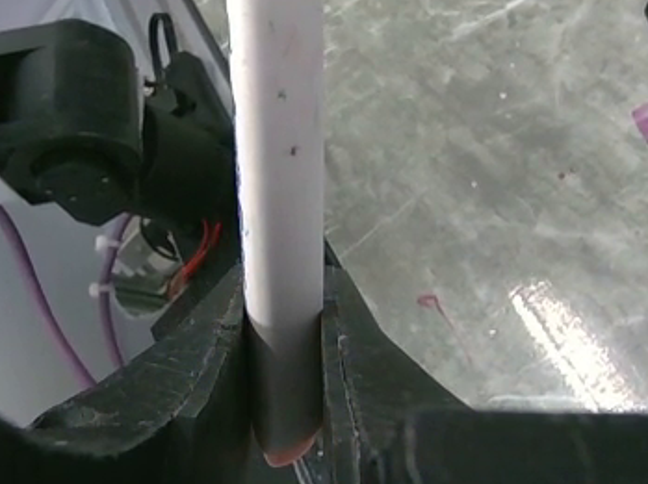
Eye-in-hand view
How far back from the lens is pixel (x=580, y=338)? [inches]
11.8

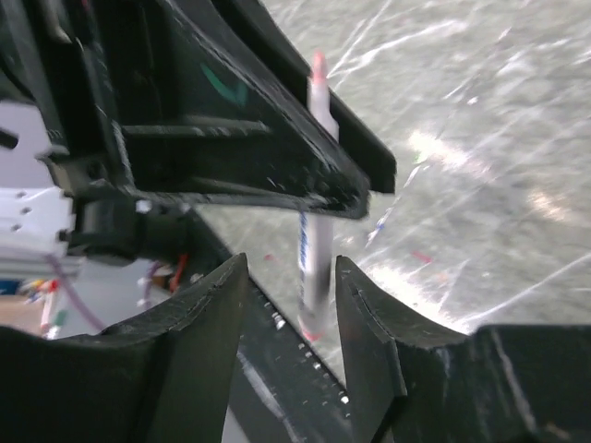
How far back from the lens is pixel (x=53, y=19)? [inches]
4.0

